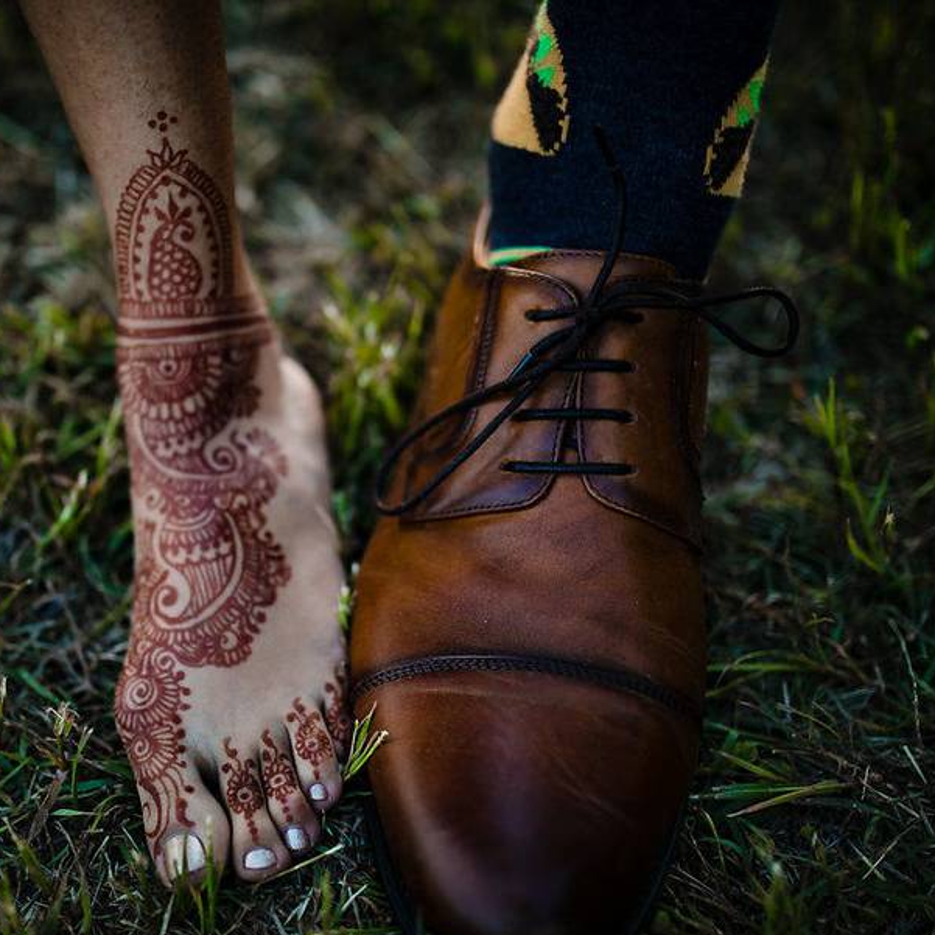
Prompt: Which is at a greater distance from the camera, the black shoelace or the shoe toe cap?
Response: Of the two, the black shoelace and the shoe toe cap, the farther is the black shoelace.

